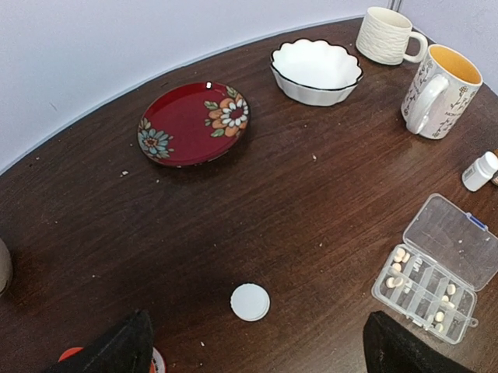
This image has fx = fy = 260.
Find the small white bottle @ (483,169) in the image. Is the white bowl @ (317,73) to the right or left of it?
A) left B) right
A)
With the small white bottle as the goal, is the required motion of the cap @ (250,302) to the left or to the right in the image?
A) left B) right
B)
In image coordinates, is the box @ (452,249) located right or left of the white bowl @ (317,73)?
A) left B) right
B)
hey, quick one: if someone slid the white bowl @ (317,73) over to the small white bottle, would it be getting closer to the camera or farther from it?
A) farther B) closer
B)
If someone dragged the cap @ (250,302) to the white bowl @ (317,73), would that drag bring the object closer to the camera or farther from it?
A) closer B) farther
B)
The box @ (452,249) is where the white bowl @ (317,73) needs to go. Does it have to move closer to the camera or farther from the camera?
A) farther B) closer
B)
